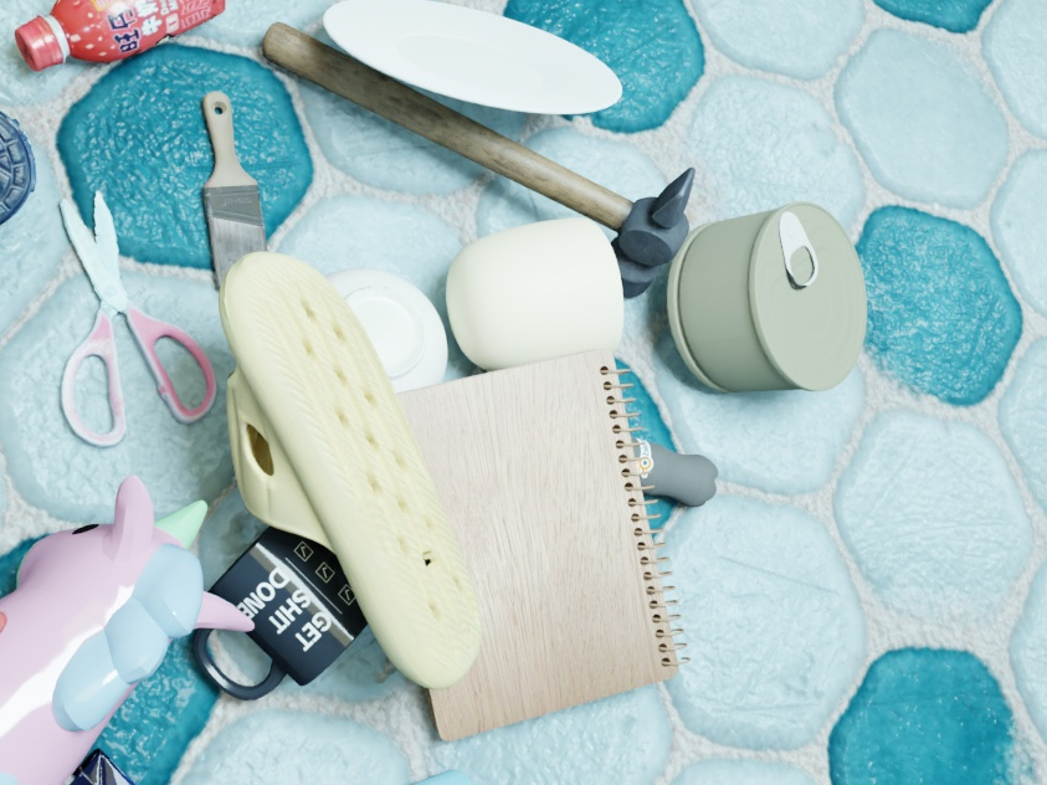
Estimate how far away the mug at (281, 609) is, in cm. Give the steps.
Edge pixels: (335, 554), (210, 680)
Real size parallel to the image plane ≈ 10.4 cm
Size in pixels = sqrt((335 - 210)^2 + (680 - 554)^2) = 177 px
Focal length ≈ 1140 px
Depth = focal length * real size / size in pixels = 1140 * 10.4 / 177 = 67.0 cm
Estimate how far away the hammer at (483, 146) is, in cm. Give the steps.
Edge pixels: (263, 51), (688, 203)
Real size parallel to the image plane ≈ 31.1 cm
Size in pixels = sqrt((688 - 263)^2 + (203 - 51)^2) = 451 px
Depth = focal length * real size / size in pixels = 1140 * 31.1 / 451 = 78.6 cm
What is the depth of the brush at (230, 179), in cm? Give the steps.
Edge pixels: (212, 91), (236, 261)
Real size parallel to the image plane ≈ 11.6 cm
Size in pixels = sqrt((236 - 212)^2 + (261 - 91)^2) = 172 px
Depth = focal length * real size / size in pixels = 1140 * 11.6 / 172 = 76.9 cm
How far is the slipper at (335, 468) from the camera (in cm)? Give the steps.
Edge pixels: (247, 253), (429, 688)
Real size parallel to the image plane ≈ 26.6 cm
Size in pixels = sqrt((429 - 247)^2 + (688 - 253)^2) = 472 px
Depth = focal length * real size / size in pixels = 1140 * 26.6 / 472 = 64.2 cm
